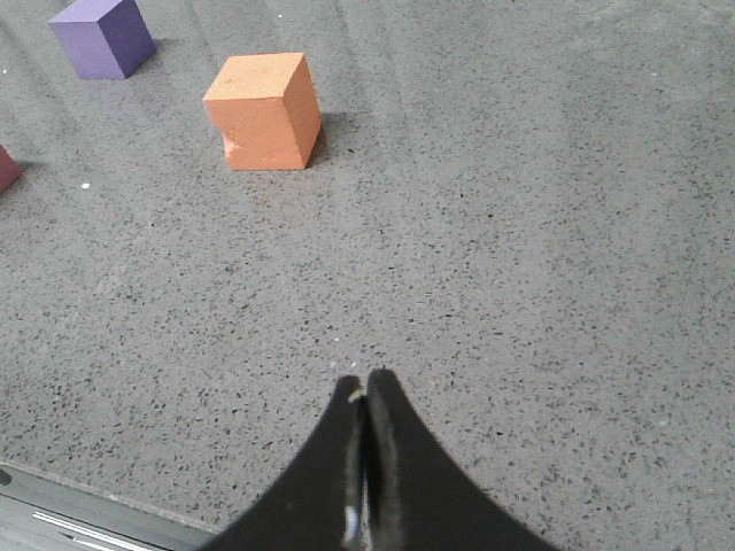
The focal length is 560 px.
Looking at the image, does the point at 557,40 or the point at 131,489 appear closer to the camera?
the point at 131,489

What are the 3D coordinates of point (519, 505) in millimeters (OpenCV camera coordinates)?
(65, 102, 238)

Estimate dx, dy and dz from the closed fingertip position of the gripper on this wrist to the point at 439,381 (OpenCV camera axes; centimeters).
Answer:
(3.5, 2.8, 16.7)

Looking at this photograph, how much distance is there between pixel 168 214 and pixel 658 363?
0.325 metres

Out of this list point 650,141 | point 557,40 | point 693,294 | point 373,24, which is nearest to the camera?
point 693,294

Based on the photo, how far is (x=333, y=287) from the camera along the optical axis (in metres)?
0.337

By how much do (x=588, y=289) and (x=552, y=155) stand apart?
0.118 m

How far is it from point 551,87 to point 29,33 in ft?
2.049

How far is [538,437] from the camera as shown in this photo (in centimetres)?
25.6

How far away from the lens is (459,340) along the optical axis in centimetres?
29.8

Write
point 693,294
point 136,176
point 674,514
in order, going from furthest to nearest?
point 136,176
point 693,294
point 674,514

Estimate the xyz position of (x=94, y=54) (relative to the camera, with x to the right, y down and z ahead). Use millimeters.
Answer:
(-266, -206, 565)

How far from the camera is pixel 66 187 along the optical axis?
1.490 feet

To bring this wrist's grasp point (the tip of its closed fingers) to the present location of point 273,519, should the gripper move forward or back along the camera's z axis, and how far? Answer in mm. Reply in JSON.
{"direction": "back", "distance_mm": 50}

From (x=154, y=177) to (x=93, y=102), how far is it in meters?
0.162

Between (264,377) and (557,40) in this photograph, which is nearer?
(264,377)

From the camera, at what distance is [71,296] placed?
36.7 cm

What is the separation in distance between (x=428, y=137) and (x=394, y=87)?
0.080 meters

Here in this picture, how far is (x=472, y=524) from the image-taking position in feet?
0.212

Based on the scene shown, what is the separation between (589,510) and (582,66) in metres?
0.352

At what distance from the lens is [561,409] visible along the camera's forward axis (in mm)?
264

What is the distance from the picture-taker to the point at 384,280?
334 millimetres

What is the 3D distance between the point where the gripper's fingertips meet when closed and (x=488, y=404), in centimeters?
16.9

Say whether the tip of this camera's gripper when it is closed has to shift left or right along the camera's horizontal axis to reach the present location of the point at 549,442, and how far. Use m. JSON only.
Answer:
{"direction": "right", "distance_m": 0.080}

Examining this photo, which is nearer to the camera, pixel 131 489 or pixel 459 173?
pixel 131 489

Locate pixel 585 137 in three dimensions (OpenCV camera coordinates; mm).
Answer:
(154, -87, 395)

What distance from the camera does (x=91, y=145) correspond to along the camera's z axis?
492 millimetres
